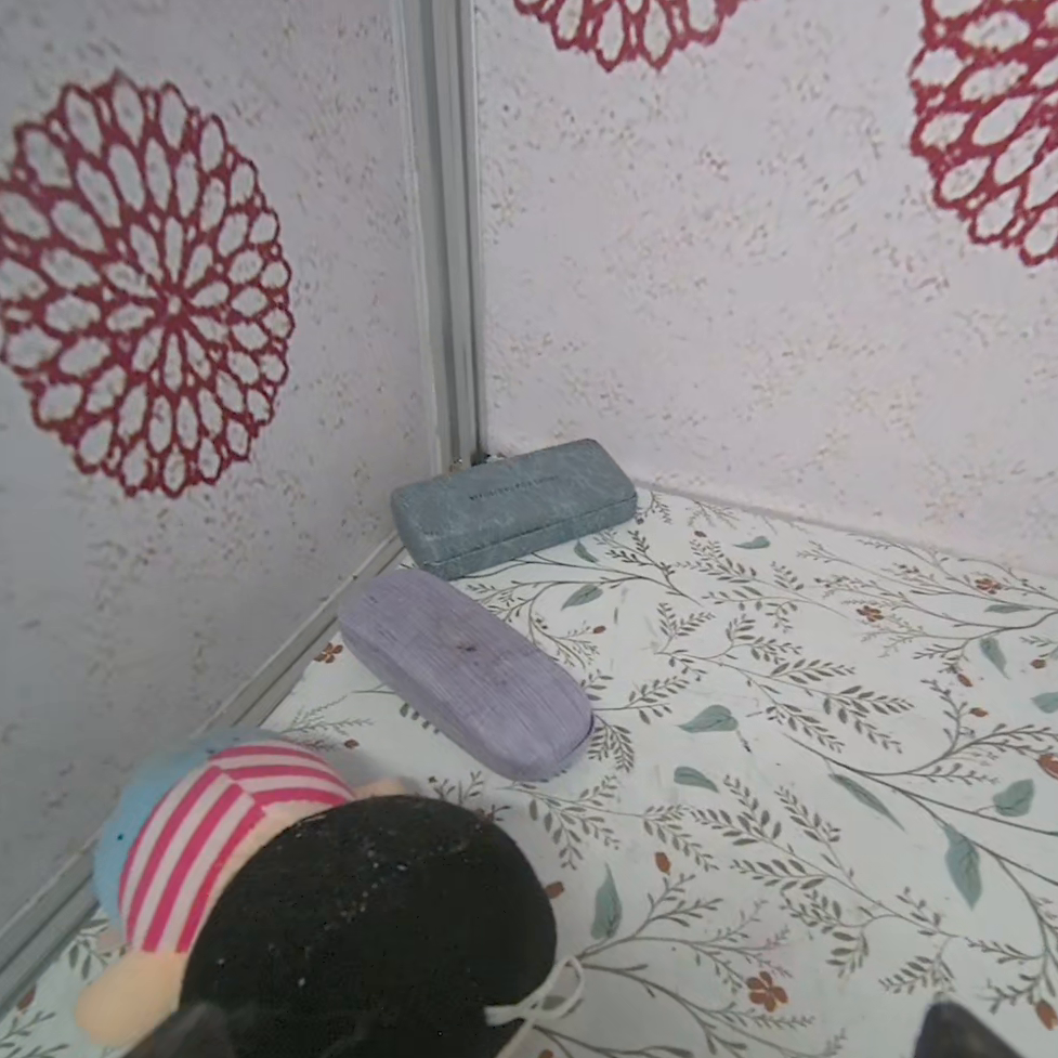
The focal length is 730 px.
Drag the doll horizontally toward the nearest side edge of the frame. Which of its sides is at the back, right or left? Right.
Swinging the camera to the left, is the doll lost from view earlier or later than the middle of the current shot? Later.
